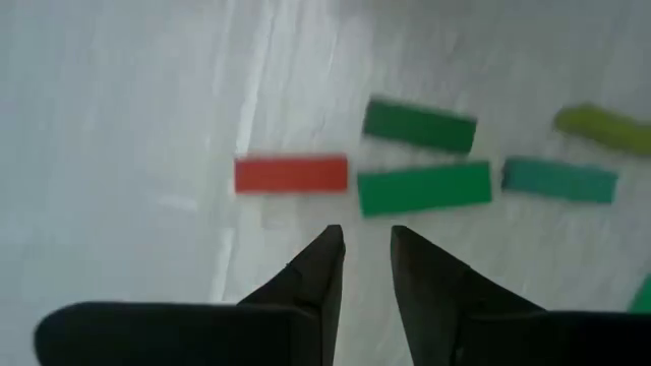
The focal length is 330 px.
End to end, the red bar at x=292, y=174 spans about 7.8 cm.
From one end to the other, the teal bar at x=559, y=180 is roughly 7.8 cm.
In reality, the teal bar at x=559, y=180 is 2.5 cm wide.
From the image, the width of the red bar at x=292, y=174 is estimated at 2.6 cm.
